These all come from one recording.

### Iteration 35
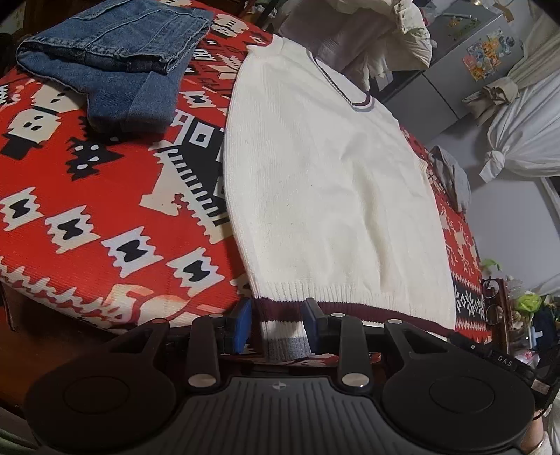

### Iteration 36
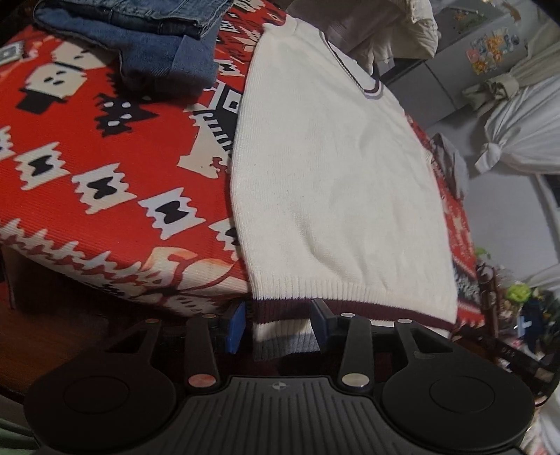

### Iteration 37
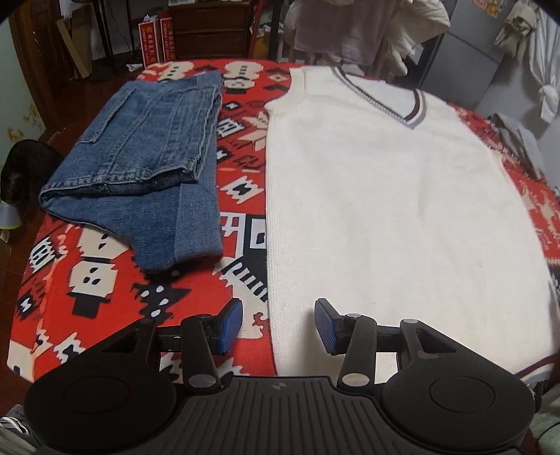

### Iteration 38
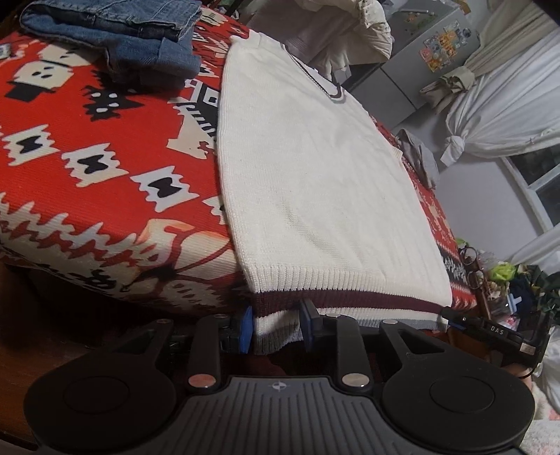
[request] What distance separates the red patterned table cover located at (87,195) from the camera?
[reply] 9.8 centimetres
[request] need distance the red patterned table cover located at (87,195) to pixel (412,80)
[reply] 196.8 centimetres
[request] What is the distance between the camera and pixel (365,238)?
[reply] 23.6 centimetres
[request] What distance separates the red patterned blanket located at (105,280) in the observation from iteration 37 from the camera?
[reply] 18.0 centimetres
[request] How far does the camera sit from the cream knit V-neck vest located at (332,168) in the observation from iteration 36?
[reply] 23.9 centimetres
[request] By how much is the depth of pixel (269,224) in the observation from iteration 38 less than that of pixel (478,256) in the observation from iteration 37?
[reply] 6.2 centimetres
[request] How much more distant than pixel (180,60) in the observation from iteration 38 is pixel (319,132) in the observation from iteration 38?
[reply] 15.0 centimetres
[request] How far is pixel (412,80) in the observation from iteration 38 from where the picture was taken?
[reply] 136.8 centimetres
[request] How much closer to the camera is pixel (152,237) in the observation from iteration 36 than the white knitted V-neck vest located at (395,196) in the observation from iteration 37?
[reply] 12.3 centimetres
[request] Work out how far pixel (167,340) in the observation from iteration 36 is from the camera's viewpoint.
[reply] 8.6 centimetres
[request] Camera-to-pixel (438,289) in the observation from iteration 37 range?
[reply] 20.3 centimetres
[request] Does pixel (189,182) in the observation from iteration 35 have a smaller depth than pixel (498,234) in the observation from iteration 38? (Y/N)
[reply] Y
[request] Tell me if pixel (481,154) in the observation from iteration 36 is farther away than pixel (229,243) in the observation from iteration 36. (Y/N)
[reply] Y
